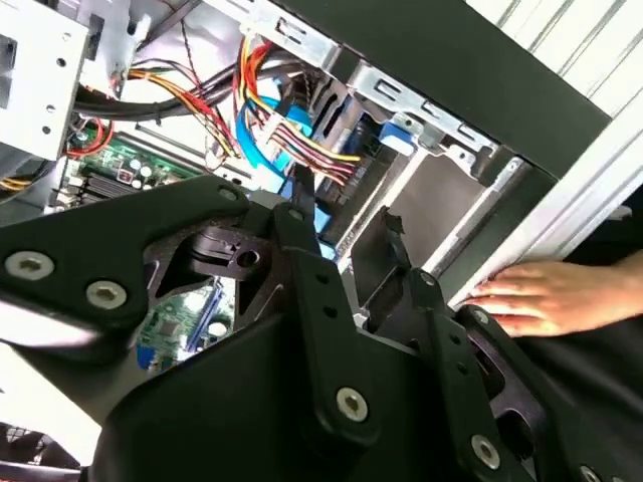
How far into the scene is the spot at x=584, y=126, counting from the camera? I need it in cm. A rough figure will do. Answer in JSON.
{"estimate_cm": 19}
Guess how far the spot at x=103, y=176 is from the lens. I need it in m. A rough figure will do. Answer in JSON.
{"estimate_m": 0.33}
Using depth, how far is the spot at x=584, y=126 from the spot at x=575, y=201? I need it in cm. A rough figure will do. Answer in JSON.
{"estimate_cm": 29}
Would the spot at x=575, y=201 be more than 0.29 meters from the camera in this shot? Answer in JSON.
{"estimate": true}
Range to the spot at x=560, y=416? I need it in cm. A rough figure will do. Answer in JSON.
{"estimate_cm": 9}
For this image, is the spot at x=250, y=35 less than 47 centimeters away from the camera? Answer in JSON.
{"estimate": true}
